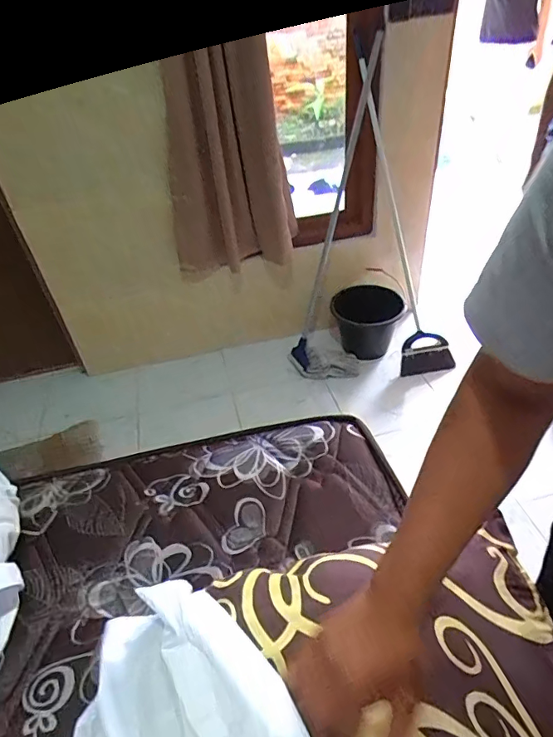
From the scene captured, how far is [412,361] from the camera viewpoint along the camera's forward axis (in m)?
1.800

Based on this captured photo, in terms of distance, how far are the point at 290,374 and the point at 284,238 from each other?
52.9cm

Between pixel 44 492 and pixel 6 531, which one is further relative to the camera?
pixel 44 492

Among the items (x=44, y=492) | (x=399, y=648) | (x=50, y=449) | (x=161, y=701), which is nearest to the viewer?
(x=399, y=648)

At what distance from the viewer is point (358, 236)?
5.523 ft

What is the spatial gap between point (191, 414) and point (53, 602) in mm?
1187

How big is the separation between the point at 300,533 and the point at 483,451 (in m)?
0.420

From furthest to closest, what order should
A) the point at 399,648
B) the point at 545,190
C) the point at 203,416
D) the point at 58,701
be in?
the point at 203,416 > the point at 58,701 > the point at 399,648 > the point at 545,190

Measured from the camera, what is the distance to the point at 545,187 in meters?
0.287

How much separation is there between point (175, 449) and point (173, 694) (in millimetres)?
507

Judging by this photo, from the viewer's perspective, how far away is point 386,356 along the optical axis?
1.850 meters

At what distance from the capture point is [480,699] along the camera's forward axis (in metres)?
0.480

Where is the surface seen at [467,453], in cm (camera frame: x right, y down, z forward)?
(19.0, 8.5, 46.1)

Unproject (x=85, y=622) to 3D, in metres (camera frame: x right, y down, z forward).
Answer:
(-0.287, 0.383, 0.698)

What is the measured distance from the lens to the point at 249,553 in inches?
30.19

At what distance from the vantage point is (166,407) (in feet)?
6.213

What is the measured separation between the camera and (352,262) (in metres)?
1.734

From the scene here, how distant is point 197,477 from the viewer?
87.9 centimetres

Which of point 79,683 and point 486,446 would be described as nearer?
point 486,446

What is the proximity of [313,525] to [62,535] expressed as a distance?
1.439ft

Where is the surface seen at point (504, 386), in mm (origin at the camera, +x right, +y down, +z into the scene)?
(222, 17, 450)

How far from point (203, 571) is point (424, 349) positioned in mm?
1309

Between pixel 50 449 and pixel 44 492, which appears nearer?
pixel 44 492
